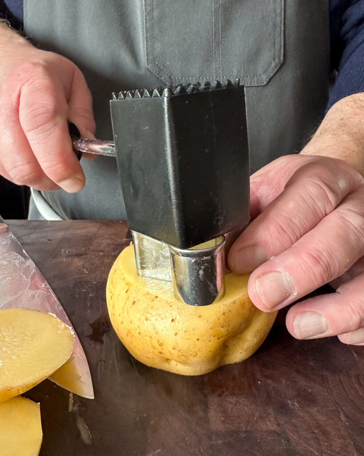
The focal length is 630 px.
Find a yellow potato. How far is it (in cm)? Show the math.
Position in the image: (183, 322)
Edges: (108, 302), (262, 341)
Apparent span = sqrt((262 - 108)^2 + (341 - 302)^2) = 159 px
Actual span ≈ 6.5 cm
Depth = focal length * actual span / apparent span = 630 * 6.5 / 159 = 25.8 cm
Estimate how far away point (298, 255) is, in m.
0.25
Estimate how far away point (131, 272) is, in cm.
26.8
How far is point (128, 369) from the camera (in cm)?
27.1
